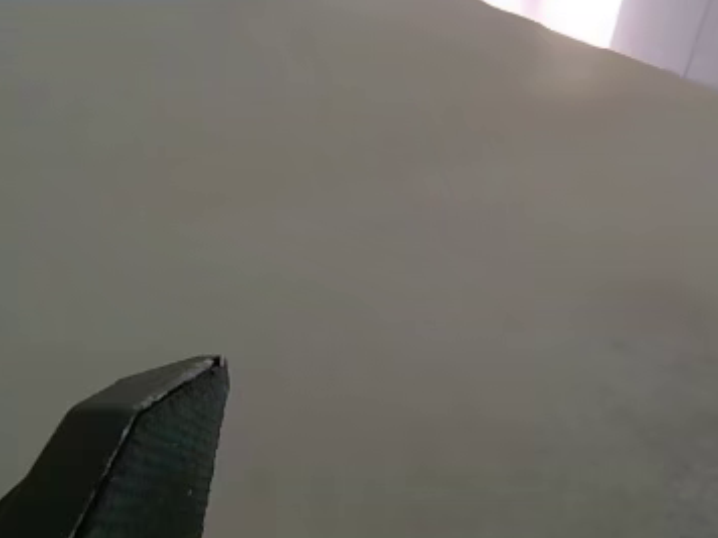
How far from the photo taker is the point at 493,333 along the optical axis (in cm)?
27.6

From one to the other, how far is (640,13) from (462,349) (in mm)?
827

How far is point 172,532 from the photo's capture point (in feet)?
0.269

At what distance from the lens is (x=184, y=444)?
0.288 feet

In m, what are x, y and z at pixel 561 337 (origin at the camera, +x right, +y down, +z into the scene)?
(0.073, 0.025, 0.279)

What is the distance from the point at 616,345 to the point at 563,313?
0.024m

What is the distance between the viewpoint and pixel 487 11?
811 mm

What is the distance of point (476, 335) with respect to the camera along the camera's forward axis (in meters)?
0.274

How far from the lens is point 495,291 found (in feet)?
0.992

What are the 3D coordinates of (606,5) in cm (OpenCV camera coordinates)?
(29.0, -31.0, 92.3)

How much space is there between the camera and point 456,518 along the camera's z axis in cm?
19.8

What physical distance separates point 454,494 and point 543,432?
0.042 metres

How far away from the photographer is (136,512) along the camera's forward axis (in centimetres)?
7.2

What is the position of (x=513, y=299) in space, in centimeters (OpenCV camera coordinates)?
(5.9, 1.2, 29.9)

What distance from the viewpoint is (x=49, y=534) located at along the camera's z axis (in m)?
0.063
